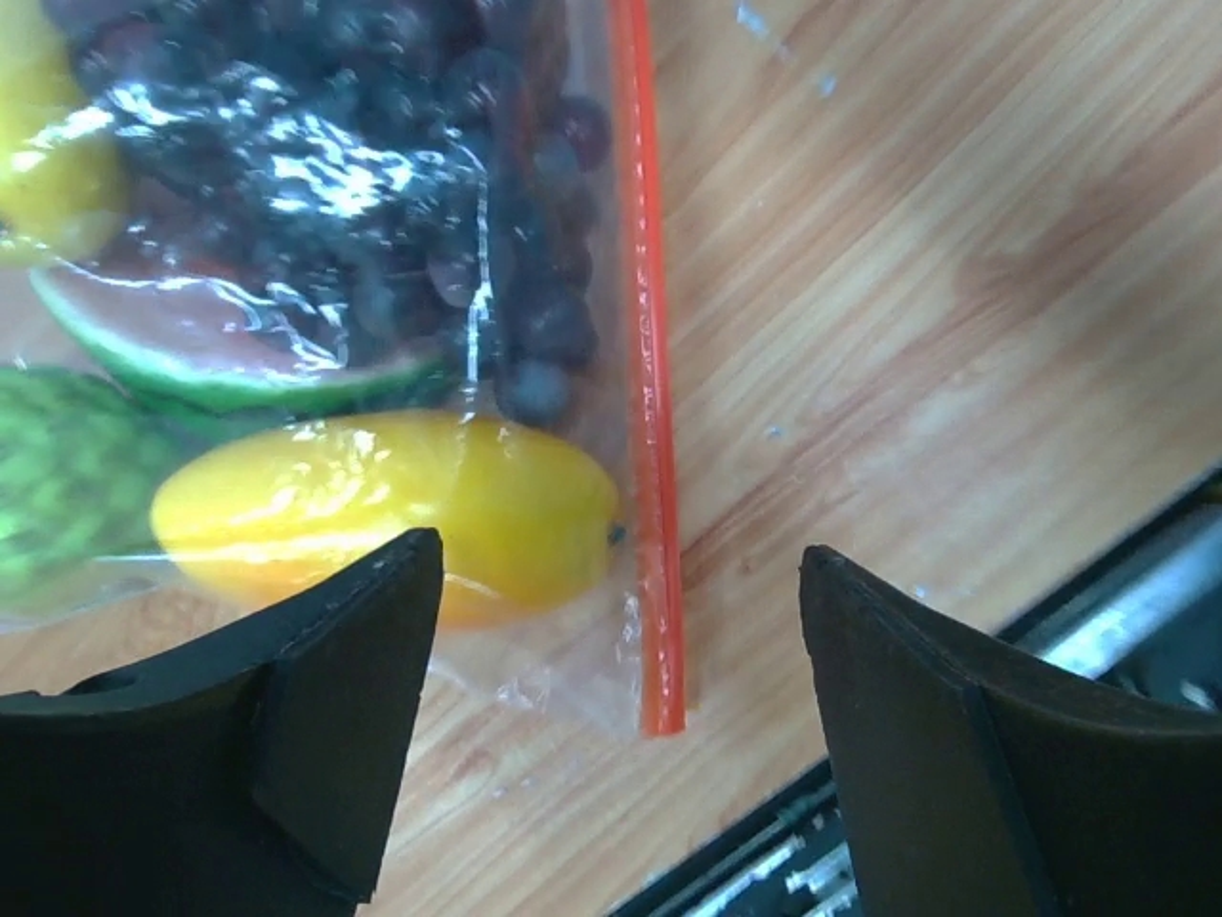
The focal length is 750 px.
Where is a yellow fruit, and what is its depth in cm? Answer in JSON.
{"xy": [270, 514], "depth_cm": 17.9}
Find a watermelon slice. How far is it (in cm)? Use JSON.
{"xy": [176, 339], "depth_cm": 18.8}
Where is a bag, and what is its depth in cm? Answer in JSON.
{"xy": [333, 247], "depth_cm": 18.1}
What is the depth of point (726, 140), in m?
0.222
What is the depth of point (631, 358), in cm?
21.3
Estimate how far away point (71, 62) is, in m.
0.174
